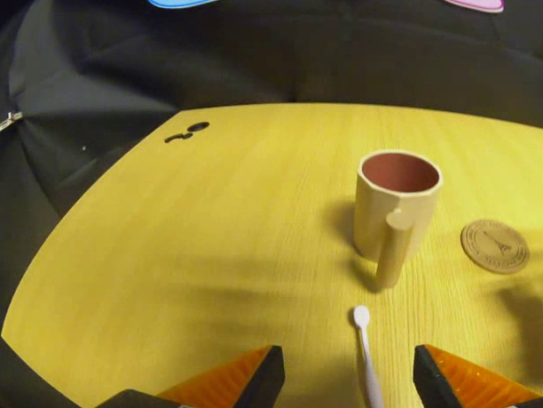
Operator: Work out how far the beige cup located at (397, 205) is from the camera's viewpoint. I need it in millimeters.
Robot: 204 millimeters
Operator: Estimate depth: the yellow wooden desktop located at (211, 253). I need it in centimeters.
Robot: 31.6 centimeters
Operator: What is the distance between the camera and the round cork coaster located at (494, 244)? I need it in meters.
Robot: 0.248 meters
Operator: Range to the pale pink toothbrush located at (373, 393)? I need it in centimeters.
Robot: 15.7 centimeters
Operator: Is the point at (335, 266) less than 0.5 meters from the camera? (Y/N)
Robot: Y
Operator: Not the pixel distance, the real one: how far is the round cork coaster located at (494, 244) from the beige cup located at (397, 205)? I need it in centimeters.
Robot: 16.8 centimeters
